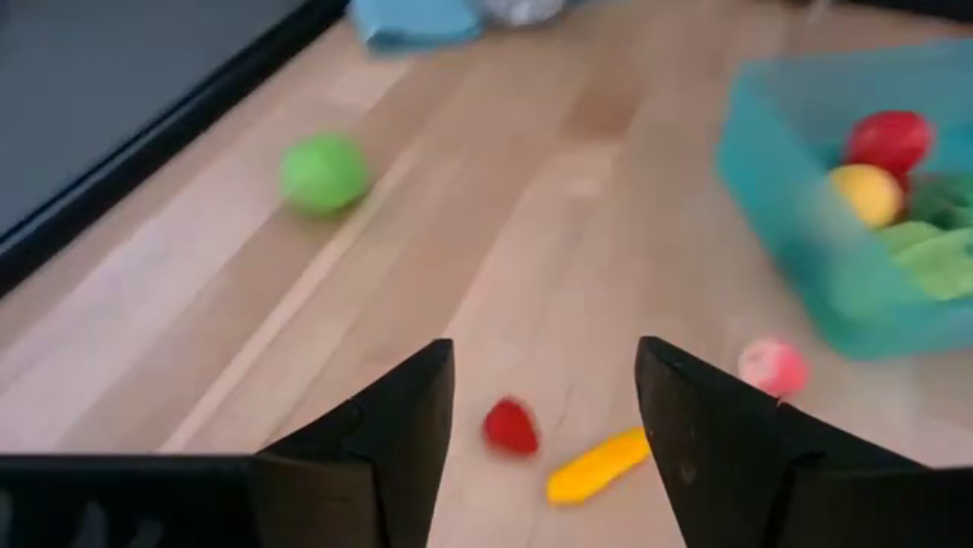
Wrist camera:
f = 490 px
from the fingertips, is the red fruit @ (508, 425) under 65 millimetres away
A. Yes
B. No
B.
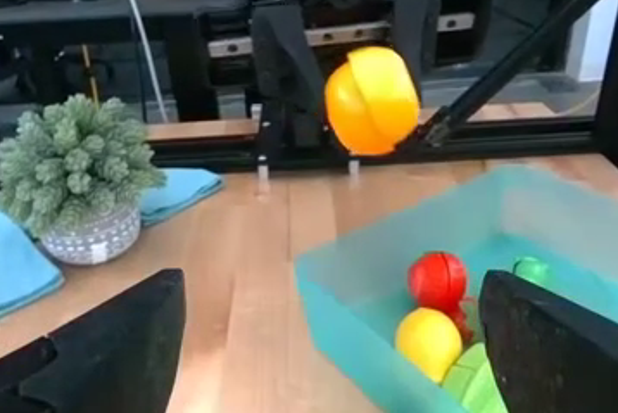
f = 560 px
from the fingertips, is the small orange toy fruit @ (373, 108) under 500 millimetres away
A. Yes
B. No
A.
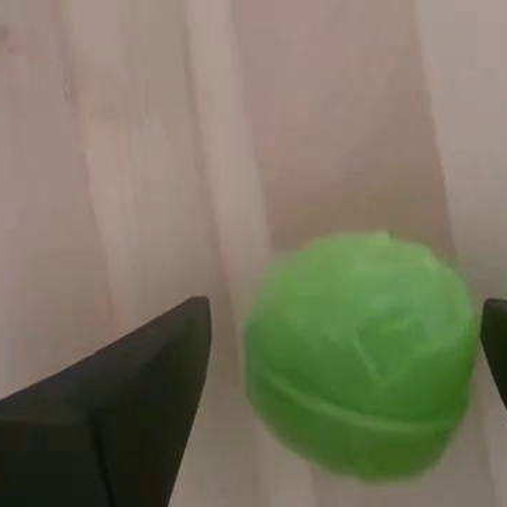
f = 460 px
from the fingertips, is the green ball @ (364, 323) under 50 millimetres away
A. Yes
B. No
A.
